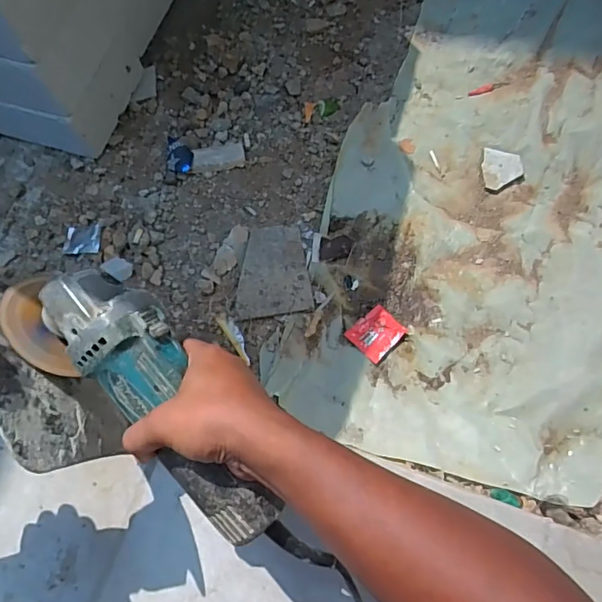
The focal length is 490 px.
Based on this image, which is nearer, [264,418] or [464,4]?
[264,418]

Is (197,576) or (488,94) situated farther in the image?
(488,94)

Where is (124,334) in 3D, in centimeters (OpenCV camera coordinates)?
(-12.6, 2.4, 35.2)

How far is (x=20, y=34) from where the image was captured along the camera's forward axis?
62.4 cm

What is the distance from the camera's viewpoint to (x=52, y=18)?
0.66 metres

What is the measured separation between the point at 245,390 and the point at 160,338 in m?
0.08

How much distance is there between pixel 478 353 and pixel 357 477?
0.47 meters

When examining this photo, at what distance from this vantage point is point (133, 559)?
0.49m

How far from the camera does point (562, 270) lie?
0.73m

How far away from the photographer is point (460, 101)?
33.04 inches

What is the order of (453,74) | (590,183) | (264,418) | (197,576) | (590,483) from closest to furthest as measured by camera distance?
(264,418) < (197,576) < (590,483) < (590,183) < (453,74)

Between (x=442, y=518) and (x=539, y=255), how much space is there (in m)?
0.58

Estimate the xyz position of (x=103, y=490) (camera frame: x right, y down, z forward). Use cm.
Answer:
(-20.6, 19.8, 51.3)

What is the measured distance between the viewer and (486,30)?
0.89 m

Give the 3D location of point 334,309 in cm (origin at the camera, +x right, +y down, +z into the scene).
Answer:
(5.0, 1.2, 74.5)

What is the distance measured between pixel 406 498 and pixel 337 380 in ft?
1.34

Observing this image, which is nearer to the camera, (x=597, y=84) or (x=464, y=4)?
(x=597, y=84)

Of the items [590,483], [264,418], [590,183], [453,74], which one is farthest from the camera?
[453,74]

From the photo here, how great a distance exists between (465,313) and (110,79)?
0.68 meters

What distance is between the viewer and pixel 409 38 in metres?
0.91

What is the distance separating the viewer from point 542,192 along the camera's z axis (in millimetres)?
792

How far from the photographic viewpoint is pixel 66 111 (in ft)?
2.39
